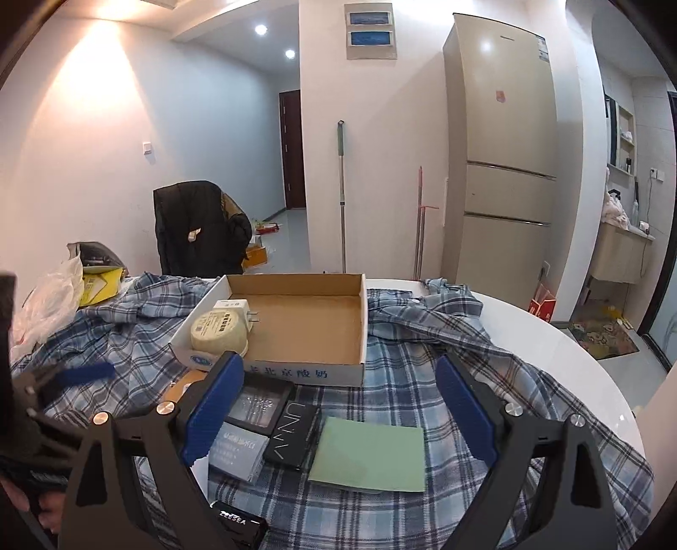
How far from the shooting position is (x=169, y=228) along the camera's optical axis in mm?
1326

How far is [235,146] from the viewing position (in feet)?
8.98

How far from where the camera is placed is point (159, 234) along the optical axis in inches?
52.22

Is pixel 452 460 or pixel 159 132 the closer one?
pixel 452 460

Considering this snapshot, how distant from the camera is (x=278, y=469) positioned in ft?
0.59

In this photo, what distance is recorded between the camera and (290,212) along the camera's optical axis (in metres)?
4.25

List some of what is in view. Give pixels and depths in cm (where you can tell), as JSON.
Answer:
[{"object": "round white table", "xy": [562, 351]}, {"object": "open cardboard box", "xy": [296, 372], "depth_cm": 25.8}, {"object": "yellow bag", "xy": [99, 285]}, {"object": "blue plaid cloth", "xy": [423, 339], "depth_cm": 31.4}]

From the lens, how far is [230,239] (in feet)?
4.81

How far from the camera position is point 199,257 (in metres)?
1.42

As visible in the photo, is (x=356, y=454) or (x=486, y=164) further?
(x=486, y=164)

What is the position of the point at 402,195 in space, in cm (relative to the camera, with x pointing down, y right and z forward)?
(-56.1, 41.8, 156.9)

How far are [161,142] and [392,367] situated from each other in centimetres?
240.5

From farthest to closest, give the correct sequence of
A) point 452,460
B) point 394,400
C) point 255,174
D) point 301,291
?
point 255,174, point 301,291, point 394,400, point 452,460

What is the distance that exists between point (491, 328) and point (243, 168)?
11.197 feet

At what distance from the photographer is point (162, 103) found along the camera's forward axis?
1.45m

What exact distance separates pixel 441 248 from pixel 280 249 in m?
1.70

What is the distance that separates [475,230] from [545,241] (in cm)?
44.2

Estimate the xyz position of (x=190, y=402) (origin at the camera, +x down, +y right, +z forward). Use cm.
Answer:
(4.1, -5.1, 7.2)
